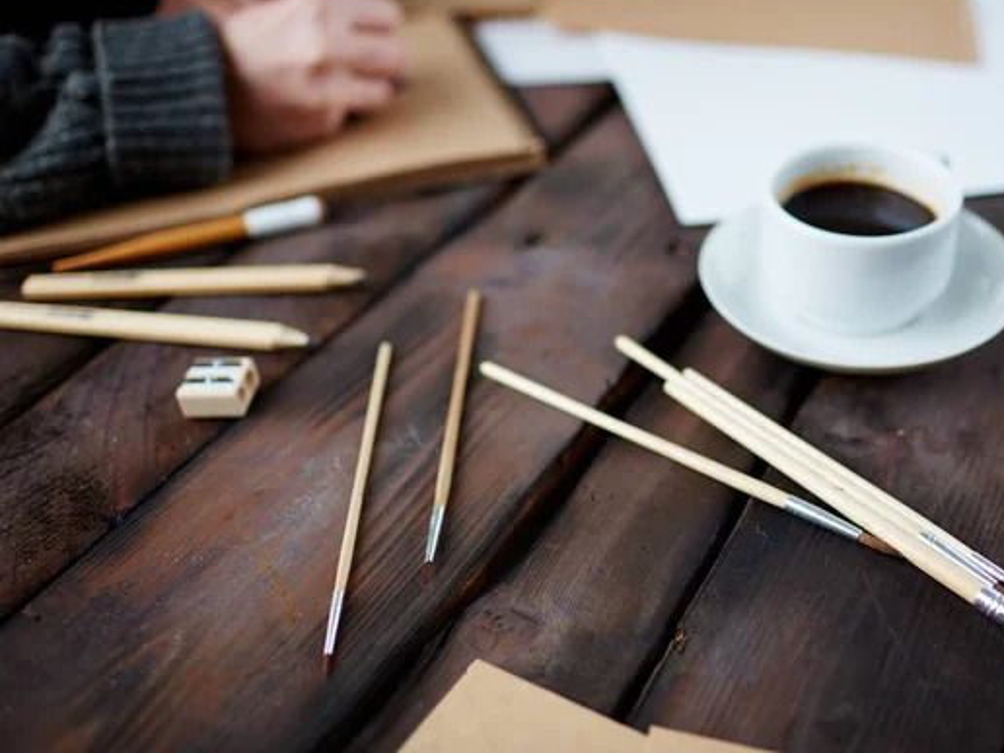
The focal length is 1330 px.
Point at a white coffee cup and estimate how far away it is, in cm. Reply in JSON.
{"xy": [859, 259], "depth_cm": 51.8}
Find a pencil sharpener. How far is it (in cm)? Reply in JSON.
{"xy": [218, 388], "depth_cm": 54.7}
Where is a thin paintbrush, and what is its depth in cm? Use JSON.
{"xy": [899, 537], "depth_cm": 47.0}
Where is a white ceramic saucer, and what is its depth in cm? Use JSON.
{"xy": [884, 353], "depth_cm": 53.6}
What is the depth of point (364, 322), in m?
0.60
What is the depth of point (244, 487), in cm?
52.4
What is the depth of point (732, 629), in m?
0.46
